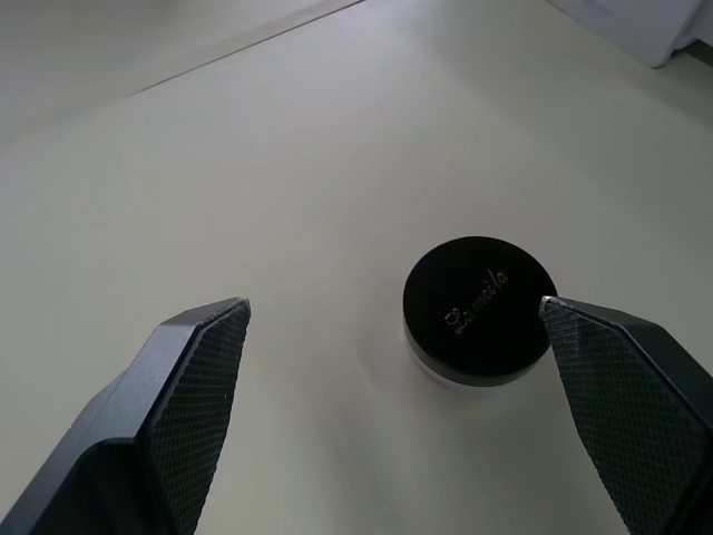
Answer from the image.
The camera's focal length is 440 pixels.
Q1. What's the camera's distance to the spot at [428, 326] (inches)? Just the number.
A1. 5.2

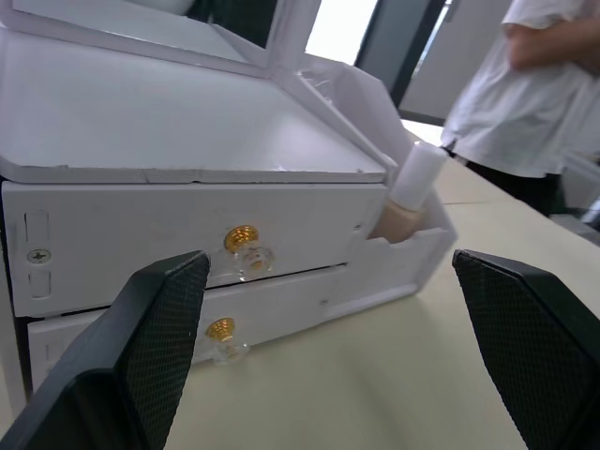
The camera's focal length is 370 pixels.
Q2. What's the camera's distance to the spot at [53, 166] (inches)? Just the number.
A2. 3.7

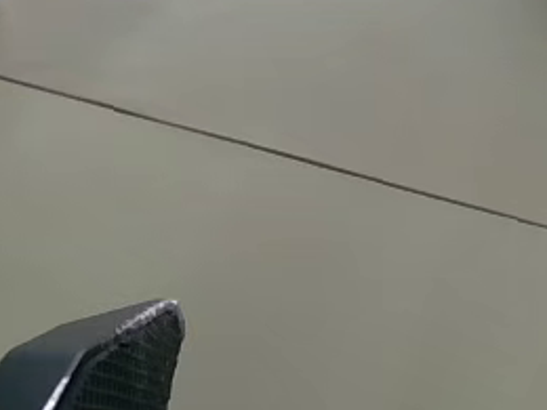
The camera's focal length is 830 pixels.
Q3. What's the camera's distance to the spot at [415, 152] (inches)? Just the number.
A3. 13.2

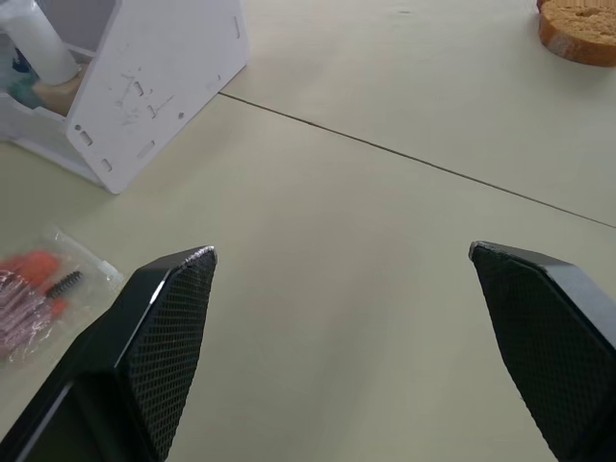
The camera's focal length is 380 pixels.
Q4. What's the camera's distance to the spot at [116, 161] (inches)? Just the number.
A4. 11.1

